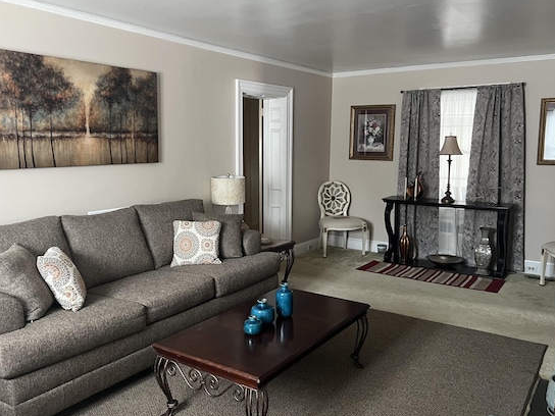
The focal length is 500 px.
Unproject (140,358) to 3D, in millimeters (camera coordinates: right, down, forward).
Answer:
(-815, 894, 2975)

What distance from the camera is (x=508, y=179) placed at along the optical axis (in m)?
5.65

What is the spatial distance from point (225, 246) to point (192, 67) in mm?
1732

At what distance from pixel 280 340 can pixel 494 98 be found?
4.25 m

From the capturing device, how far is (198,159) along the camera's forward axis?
4819 mm

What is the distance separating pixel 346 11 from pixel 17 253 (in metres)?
2.65

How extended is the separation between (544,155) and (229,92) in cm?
345

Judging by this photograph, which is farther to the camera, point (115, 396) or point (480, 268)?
point (480, 268)

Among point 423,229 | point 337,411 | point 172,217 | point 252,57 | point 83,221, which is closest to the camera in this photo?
point 337,411

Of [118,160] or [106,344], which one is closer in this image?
[106,344]

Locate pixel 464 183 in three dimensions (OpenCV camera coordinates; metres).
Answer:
(2.21, -0.29, 5.92)

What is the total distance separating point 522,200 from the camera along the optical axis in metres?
5.57

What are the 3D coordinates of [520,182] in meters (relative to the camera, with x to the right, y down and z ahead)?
(2.69, -0.29, 5.54)

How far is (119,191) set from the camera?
4.12m

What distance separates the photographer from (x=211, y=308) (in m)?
3.56

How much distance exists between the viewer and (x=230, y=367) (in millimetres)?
2326

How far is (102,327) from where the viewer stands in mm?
2705

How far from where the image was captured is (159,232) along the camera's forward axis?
13.0 feet

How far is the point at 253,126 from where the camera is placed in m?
7.38

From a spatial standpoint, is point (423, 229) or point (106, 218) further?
point (423, 229)

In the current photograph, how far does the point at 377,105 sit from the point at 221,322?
4.37 m

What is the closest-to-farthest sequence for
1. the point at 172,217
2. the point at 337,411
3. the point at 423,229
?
the point at 337,411
the point at 172,217
the point at 423,229

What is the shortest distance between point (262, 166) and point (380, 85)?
183cm
